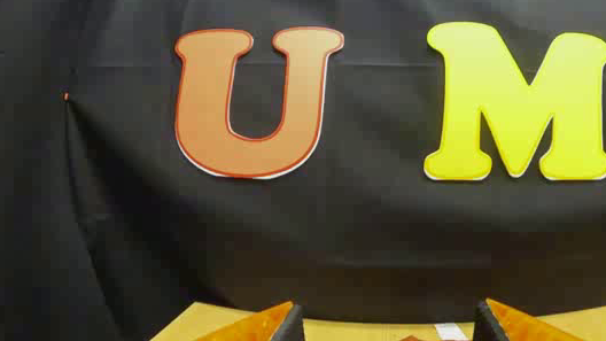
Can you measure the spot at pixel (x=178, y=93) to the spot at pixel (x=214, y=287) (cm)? 44.2 cm
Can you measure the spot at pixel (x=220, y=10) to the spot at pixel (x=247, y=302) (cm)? 65.8 cm
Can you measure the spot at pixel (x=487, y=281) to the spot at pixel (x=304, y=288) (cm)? 34.3 cm
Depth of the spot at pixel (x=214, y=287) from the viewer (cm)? 72.6 cm
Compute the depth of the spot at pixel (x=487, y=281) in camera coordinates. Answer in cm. 58.2 cm
